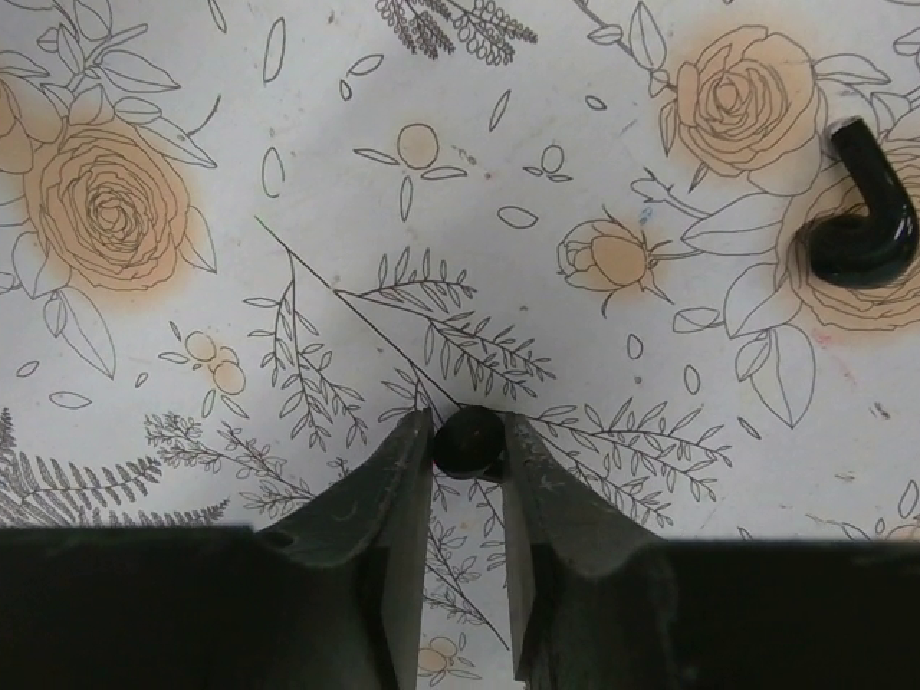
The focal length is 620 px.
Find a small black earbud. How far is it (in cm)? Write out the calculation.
Position in the image: (469, 442)
Opposite edges: (466, 478), (472, 405)
Size in pixels = sqrt((472 - 466)**2 + (478 - 405)**2) = 73 px
Physical size ~ 1.8 cm
Depth = focal length * physical size / size in pixels = 620 * 1.8 / 73 = 15.3 cm
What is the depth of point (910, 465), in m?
0.14
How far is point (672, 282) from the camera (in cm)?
13.4
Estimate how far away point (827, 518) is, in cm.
15.2
